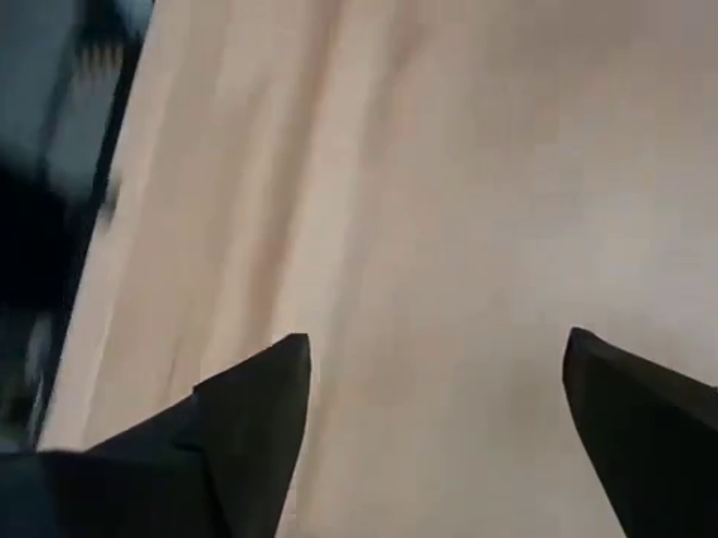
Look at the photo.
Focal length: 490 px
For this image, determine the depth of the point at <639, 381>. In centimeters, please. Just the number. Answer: 7.7
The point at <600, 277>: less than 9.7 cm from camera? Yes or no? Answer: no
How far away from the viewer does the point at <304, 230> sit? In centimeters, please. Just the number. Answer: 31.0
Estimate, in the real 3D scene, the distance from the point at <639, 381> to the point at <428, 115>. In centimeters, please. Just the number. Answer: 23.6
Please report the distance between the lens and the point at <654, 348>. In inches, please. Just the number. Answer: 8.1
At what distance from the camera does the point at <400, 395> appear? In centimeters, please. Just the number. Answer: 25.8
